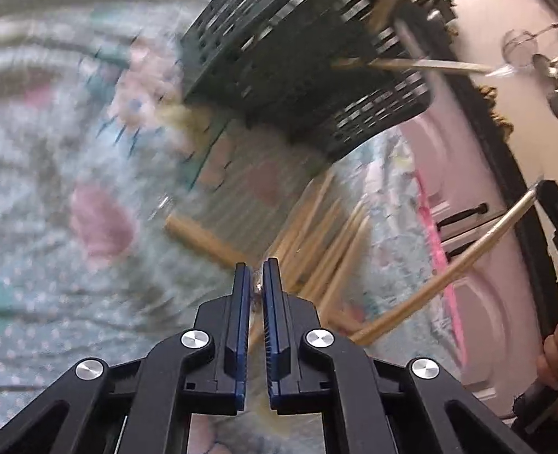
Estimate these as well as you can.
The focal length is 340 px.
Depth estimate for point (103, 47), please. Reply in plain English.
Its depth is about 0.156m.
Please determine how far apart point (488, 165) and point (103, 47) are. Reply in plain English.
I'd say 0.639m.
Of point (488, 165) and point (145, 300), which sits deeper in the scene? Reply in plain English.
Point (488, 165) sits farther back.
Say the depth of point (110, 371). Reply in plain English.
Approximately 0.067m.
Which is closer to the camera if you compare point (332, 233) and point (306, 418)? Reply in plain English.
point (306, 418)
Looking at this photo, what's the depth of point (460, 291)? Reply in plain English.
I'd say 0.577m.
